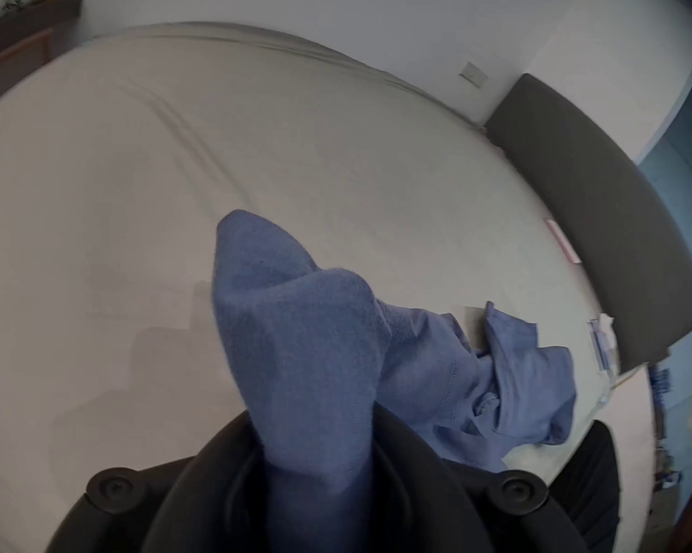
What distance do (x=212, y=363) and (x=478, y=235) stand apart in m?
0.425

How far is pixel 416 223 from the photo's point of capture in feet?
1.093

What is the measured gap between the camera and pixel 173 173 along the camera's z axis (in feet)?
0.687

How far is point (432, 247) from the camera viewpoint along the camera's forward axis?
0.321m

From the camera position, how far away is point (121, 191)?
17.3cm

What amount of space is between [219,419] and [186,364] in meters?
0.042

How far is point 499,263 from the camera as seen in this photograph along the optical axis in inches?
15.46

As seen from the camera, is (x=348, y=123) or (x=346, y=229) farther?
(x=348, y=123)

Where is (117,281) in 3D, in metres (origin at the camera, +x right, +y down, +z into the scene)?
(-0.167, 0.004, 0.141)

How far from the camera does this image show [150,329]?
5.51 inches

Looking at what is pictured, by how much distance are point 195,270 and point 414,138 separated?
551 mm

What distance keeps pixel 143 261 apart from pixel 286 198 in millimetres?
152

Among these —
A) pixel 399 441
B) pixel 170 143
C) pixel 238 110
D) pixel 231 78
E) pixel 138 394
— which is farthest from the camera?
pixel 231 78

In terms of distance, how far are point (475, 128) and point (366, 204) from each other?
50.49 inches

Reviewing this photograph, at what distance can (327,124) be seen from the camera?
39.1cm

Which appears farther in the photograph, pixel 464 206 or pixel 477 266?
pixel 464 206

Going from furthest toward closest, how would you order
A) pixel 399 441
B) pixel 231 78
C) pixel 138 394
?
pixel 231 78 → pixel 138 394 → pixel 399 441

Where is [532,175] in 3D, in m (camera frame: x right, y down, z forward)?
(0.955, -0.502, 1.040)

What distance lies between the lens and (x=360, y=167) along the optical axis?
0.351 m

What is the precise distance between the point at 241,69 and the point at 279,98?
174mm

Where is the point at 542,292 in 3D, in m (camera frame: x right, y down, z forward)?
(0.404, 0.031, 0.437)

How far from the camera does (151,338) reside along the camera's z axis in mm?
137
